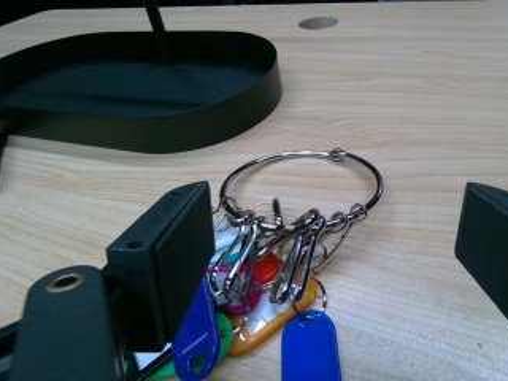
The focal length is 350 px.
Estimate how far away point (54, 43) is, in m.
0.37
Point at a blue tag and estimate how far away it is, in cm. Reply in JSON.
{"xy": [311, 362], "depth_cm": 12.4}
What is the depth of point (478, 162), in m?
0.20
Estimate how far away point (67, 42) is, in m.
0.38
